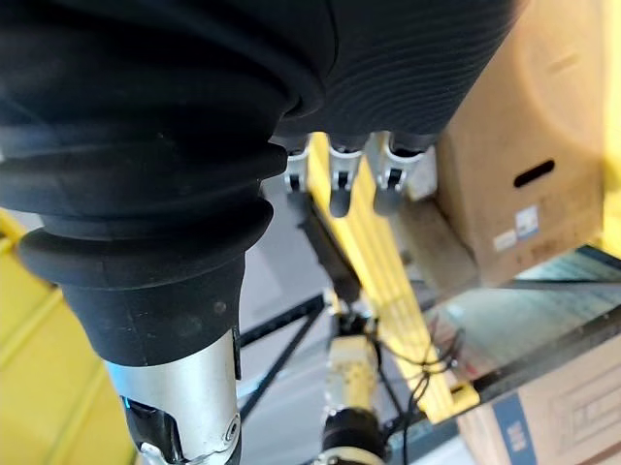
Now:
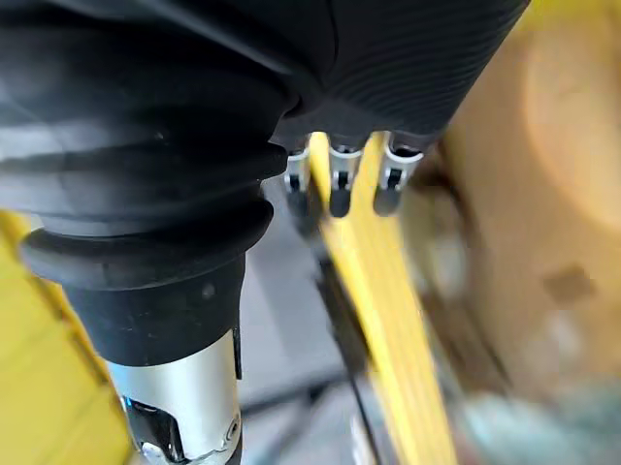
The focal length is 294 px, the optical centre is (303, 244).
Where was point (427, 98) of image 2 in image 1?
on the gripper
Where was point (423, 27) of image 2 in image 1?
on the gripper
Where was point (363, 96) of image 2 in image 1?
on the gripper
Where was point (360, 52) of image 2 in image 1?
on the gripper
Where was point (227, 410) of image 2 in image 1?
on the gripper
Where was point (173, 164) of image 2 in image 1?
on the gripper
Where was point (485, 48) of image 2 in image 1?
on the gripper
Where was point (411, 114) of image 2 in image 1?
on the gripper
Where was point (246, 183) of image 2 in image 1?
on the gripper
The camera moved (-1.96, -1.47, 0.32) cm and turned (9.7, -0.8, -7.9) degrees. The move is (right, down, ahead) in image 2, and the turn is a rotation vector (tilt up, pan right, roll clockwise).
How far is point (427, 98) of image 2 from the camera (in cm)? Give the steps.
Same point in image 1: it moves with the camera, so can't triangulate
Estimated depth ~ 8.5 cm
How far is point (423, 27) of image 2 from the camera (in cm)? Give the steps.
Same point in image 1: it moves with the camera, so can't triangulate
Estimated depth ~ 6.7 cm
